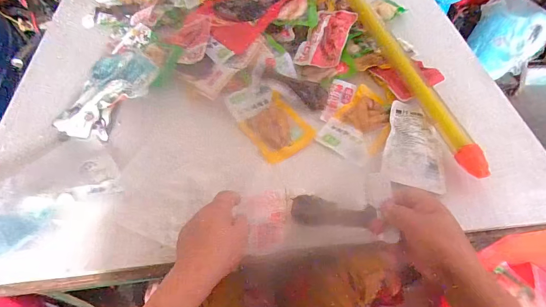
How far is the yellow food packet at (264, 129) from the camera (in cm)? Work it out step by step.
Edge pixels: (242, 89), (296, 153)
Physical size ≈ 12.4 cm
Size in the image = sqrt((296 - 242)^2 + (153 - 89)^2) = 84 px
Focal length ≈ 330 px
Distance = focal length * physical size / size in the image = 330 * 12.4 / 84 = 48.7 cm
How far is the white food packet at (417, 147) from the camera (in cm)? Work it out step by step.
Edge pixels: (413, 104), (414, 187)
Physical size ≈ 11.5 cm
Size in the image = sqrt((414 - 413)^2 + (187 - 104)^2) = 83 px
Distance = focal length * physical size / size in the image = 330 * 11.5 / 83 = 45.7 cm
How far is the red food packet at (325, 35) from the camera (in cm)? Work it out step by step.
Edge pixels: (337, 10), (313, 66)
Physical size ≈ 10.3 cm
Size in the image = sqrt((337 - 313)^2 + (66 - 10)^2) = 61 px
Distance = focal length * physical size / size in the image = 330 * 10.3 / 61 = 55.7 cm
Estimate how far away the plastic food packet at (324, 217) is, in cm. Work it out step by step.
Edge pixels: (238, 212), (391, 187)
Physical size ≈ 18.3 cm
Size in the image = sqrt((391 - 238)^2 + (212 - 187)^2) = 155 px
Distance = focal length * physical size / size in the image = 330 * 18.3 / 155 = 39.0 cm
